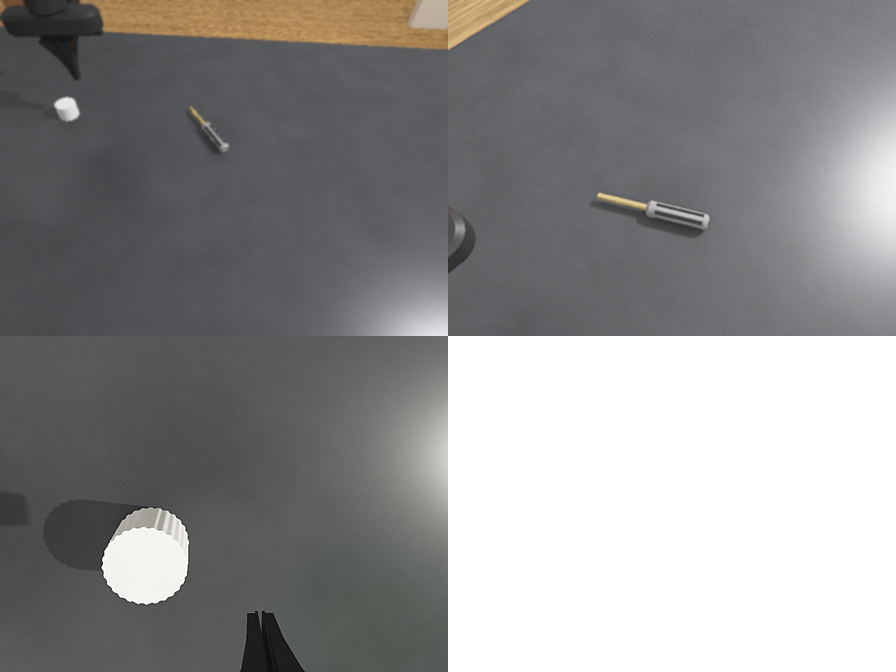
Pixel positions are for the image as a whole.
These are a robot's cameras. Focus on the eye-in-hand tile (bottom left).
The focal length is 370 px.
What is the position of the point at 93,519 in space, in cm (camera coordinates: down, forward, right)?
(0.7, 16.3, -5.8)

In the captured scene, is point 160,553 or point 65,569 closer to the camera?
point 160,553

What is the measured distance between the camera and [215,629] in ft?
0.604

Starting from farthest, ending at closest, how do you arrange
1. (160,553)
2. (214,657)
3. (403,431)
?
1. (214,657)
2. (403,431)
3. (160,553)

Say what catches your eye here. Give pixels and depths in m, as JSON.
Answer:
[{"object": "cap", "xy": [147, 557], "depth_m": 0.143}]

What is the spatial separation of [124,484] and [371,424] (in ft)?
0.363

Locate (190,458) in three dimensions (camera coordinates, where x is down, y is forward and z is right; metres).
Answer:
(-0.019, 0.159, -0.014)

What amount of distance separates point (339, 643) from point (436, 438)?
11.1 centimetres

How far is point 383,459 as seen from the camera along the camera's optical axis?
166 mm

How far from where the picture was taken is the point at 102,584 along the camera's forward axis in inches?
6.78

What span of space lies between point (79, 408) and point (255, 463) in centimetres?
7.6

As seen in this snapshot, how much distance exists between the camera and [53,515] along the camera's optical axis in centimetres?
16.1

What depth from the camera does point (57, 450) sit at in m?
0.154

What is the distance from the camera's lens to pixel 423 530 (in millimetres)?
178

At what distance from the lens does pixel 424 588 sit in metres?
0.187

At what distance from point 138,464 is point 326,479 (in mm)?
84

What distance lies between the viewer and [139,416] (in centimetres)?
15.2

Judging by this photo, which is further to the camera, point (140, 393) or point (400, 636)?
point (400, 636)
